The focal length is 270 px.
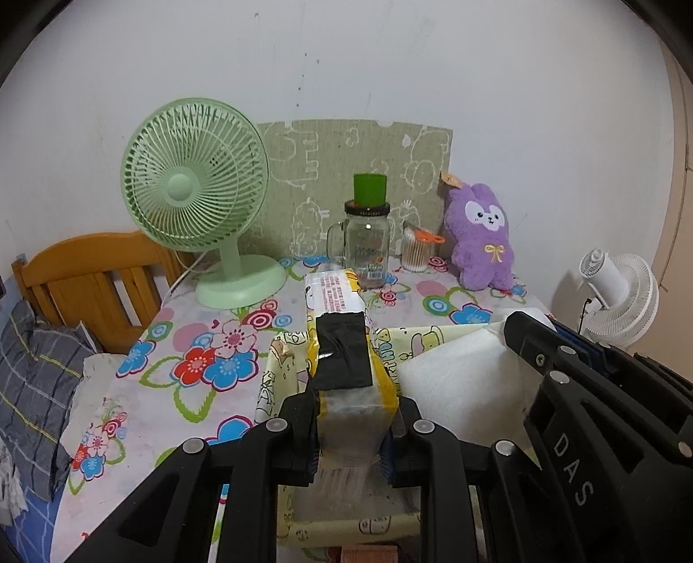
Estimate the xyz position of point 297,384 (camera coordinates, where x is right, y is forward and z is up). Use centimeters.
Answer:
(-4.3, 22.6, -9.0)

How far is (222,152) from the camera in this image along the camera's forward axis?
27.0cm

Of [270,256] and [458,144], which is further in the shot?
[270,256]

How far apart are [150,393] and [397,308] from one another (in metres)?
0.368

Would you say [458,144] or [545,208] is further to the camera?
[545,208]

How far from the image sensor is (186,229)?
1.006 ft

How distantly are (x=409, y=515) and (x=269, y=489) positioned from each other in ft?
0.310

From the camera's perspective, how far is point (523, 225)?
0.561 metres

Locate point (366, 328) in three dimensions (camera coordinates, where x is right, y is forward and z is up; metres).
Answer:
(0.007, 0.094, -0.016)

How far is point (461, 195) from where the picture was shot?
48.1 centimetres

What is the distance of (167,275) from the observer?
52.9 cm

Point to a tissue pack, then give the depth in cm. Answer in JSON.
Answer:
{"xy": [340, 347], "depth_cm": 8.5}

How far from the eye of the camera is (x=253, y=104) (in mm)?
417

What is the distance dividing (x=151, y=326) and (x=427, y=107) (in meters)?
0.632

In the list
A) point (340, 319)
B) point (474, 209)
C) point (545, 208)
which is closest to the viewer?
point (340, 319)

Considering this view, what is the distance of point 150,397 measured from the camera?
0.813 feet

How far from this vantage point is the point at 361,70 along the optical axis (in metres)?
0.398
